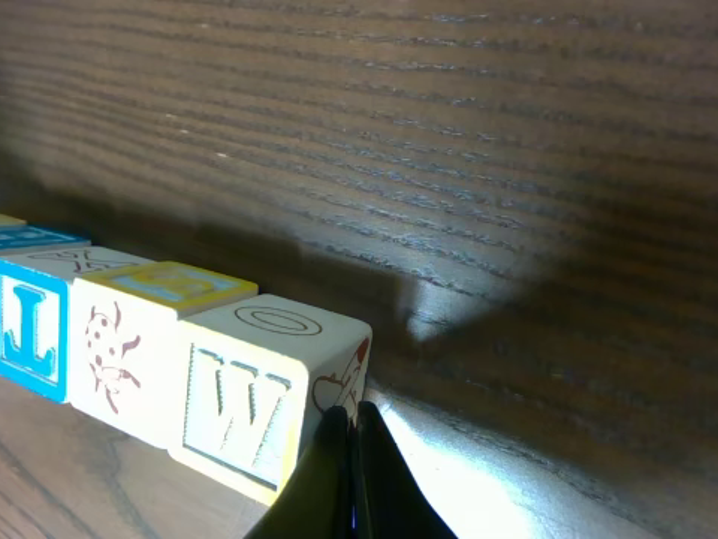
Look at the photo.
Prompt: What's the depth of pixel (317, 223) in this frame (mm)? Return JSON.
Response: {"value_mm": 111}

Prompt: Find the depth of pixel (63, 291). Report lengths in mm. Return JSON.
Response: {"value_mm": 99}

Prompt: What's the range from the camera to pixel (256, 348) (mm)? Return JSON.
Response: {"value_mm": 84}

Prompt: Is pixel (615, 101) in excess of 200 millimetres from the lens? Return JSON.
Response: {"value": false}

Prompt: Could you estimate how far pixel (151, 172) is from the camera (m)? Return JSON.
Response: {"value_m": 0.128}

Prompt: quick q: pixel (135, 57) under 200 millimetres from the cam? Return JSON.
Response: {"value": true}

